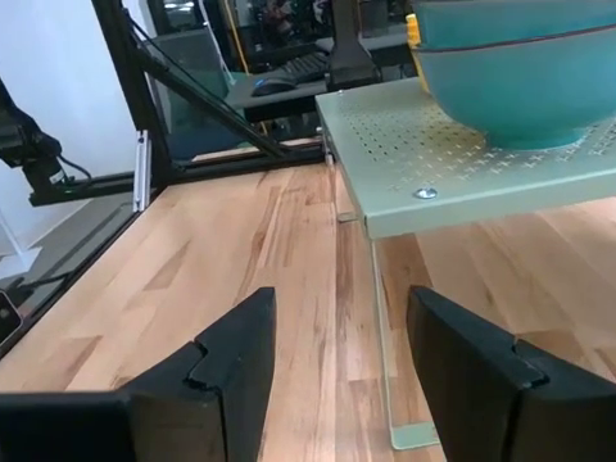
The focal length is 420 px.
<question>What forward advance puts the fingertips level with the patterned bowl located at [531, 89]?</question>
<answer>8.6 cm</answer>
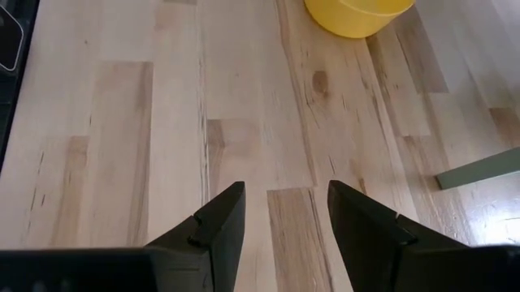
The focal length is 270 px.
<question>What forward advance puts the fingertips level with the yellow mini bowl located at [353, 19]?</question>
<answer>18.6 cm</answer>
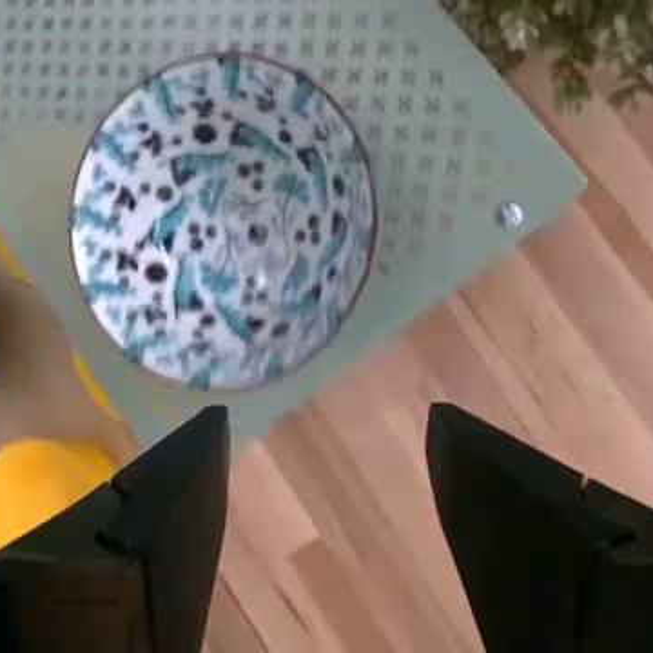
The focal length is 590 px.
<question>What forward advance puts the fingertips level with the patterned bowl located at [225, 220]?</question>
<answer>15.7 cm</answer>
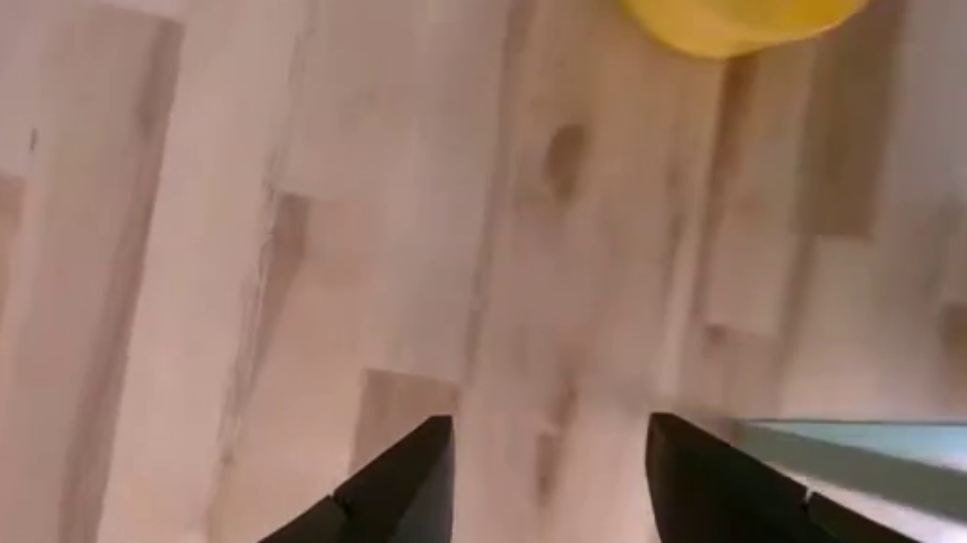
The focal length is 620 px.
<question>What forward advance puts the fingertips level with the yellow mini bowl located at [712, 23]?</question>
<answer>16.0 cm</answer>
